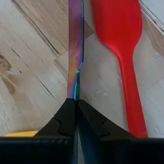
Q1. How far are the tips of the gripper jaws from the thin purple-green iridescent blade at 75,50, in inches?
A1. 1.7 inches

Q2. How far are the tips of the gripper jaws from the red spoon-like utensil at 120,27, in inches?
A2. 2.8 inches

